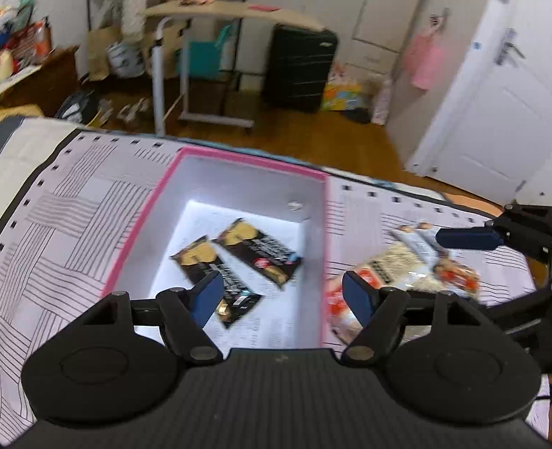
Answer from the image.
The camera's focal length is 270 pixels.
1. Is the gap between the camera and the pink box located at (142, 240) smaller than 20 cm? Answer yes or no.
No
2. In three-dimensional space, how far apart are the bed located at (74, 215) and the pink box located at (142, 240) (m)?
I get 0.203 m.
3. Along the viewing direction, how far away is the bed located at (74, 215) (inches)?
The depth is 13.8 in.
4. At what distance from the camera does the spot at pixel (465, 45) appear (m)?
I'd say 0.773 m.
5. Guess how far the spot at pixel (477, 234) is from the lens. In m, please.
Roughly 0.163 m.
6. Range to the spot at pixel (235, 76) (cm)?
It's 136.3 cm away.
